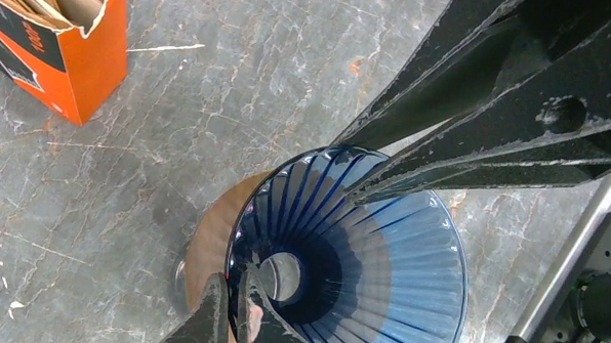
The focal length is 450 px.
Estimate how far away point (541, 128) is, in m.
0.102
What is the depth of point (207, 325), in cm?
9.8
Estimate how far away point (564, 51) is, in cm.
11.8
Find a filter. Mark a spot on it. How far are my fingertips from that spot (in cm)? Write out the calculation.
Where the fingertips would meet: at (234, 284), depth ≈ 14.9 cm
Filter: at (362, 263), depth ≈ 19.4 cm
Ahead = object depth - fingertip depth = 19.4 - 14.9 = 4.5 cm
Right of the fingertips ≈ 5.5 cm
Down from the fingertips ≈ -0.3 cm
Total distance = sqrt(ahead^2 + right^2 + down^2) = sqrt(4.5^2 + 5.5^2 + (-0.3)^2) = 7.1 cm
